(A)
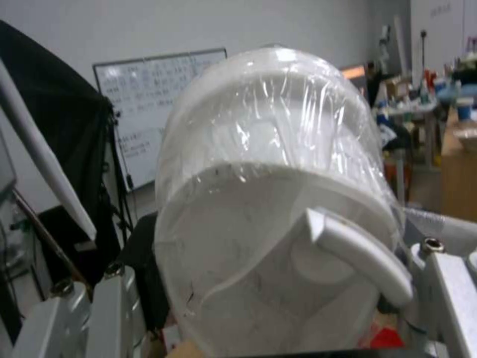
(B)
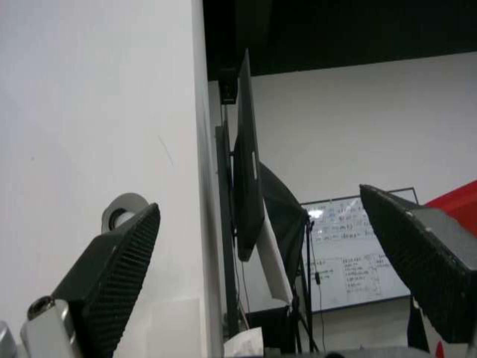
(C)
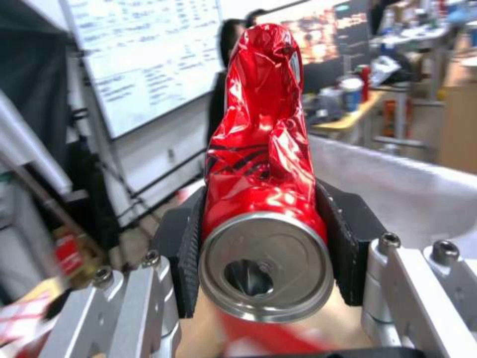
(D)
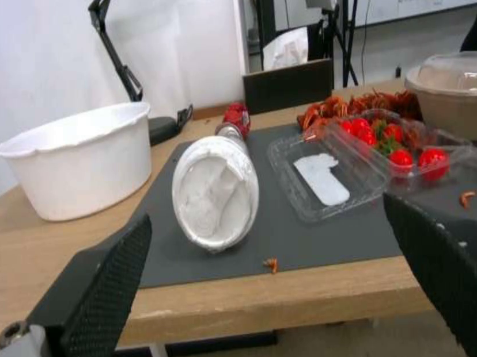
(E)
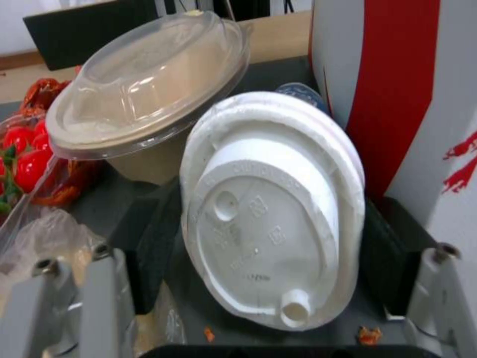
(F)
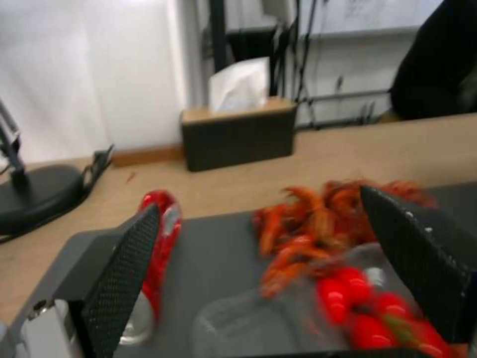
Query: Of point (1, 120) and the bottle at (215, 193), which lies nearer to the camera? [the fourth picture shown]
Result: bottle at (215, 193)
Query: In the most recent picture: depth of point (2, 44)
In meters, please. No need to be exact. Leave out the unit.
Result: 0.5
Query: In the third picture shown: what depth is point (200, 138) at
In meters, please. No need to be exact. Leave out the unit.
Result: 3.0
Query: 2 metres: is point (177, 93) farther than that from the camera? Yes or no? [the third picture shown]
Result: yes
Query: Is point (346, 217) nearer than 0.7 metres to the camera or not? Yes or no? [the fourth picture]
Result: yes
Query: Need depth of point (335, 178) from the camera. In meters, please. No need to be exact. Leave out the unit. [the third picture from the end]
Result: 0.4
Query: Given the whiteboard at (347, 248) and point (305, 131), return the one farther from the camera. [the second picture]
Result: point (305, 131)
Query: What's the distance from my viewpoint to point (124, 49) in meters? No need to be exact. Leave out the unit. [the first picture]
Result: 2.1
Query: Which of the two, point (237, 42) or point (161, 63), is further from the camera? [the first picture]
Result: point (237, 42)
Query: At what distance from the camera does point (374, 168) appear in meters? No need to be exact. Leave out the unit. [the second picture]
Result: 3.1
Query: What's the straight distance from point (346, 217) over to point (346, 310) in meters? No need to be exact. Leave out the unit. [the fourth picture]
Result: 0.1
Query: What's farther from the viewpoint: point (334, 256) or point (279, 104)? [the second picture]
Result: point (279, 104)
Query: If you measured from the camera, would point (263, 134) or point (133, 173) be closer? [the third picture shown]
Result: point (263, 134)
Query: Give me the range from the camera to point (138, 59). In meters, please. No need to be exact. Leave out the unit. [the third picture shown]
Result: 2.2
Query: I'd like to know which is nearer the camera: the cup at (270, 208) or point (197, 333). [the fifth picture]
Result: cup at (270, 208)
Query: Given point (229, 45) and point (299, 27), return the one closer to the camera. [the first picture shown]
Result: point (229, 45)
